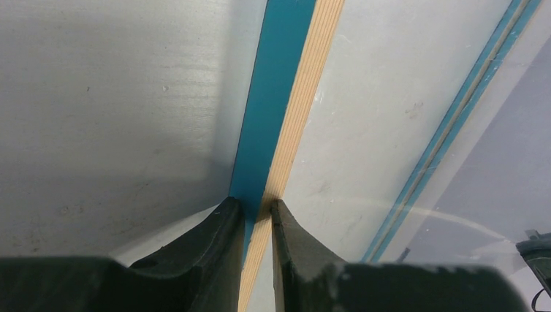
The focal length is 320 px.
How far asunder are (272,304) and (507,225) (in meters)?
0.690

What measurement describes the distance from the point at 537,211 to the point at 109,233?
0.861 metres

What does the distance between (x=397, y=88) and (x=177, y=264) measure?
0.669 feet

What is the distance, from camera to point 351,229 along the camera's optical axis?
35.3 centimetres

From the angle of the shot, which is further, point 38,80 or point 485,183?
point 485,183

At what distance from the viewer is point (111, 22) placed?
0.256 feet

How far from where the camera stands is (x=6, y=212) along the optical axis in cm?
8.3

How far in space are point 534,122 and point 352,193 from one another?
2.025ft

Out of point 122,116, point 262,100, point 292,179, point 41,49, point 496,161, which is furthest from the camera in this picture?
point 496,161

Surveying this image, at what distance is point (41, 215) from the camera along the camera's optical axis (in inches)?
3.56

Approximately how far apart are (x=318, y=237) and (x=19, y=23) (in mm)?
261

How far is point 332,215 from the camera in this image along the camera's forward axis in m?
0.281

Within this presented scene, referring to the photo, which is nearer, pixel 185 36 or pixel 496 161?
pixel 185 36

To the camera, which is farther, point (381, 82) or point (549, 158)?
point (549, 158)

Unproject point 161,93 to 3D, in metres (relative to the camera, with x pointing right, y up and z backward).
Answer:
(-0.036, 0.019, -0.098)

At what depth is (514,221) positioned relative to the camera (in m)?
0.719

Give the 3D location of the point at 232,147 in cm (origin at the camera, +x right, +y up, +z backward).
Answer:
(-1.8, 0.3, -13.6)

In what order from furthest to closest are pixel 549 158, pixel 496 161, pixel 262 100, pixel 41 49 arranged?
pixel 496 161, pixel 549 158, pixel 262 100, pixel 41 49

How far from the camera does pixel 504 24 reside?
1.088ft

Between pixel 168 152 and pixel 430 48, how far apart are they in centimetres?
20.5

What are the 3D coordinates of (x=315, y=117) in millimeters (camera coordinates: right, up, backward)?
(21, 21, -171)

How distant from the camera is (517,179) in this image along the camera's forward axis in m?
0.706

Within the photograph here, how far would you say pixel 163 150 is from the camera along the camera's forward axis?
11.0cm
